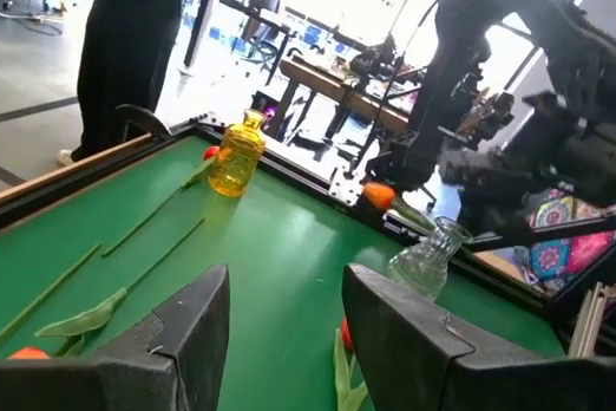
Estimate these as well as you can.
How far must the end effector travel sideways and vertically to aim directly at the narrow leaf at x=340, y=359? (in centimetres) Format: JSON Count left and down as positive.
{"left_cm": -8.0, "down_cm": 21.5}
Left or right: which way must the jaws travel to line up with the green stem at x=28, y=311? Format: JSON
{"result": "left"}
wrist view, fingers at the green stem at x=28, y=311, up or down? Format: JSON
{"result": "down"}
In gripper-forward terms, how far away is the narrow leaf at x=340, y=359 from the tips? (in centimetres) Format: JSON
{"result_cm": 22.0}
